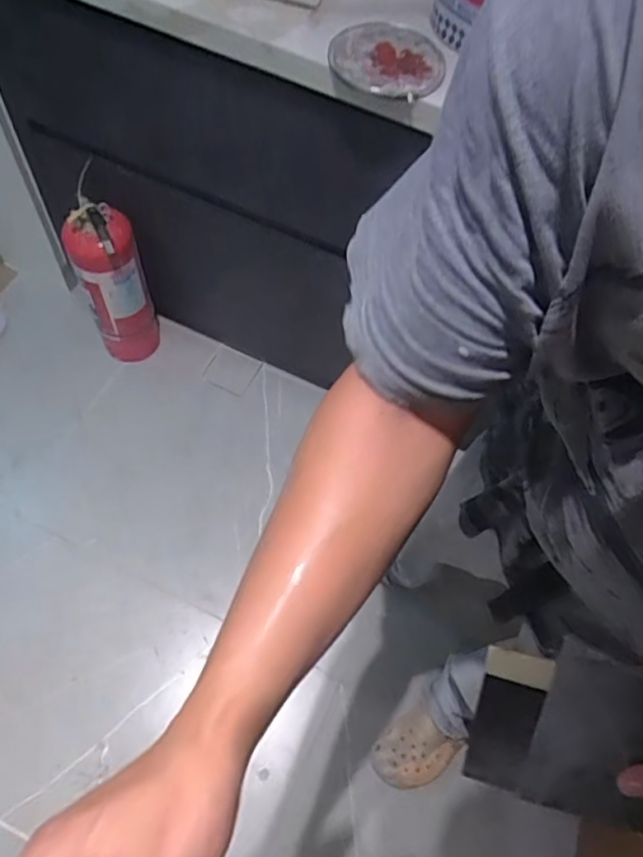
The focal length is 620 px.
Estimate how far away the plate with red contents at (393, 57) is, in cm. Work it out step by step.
Edges: (328, 44), (445, 75)
Physical size ≈ 15.7 cm
Size in the image = √((445 - 328)² + (75 - 44)²) = 121 px
Depth = focal length × physical size / size in the image = 620 × 15.7 / 121 = 80.4 cm
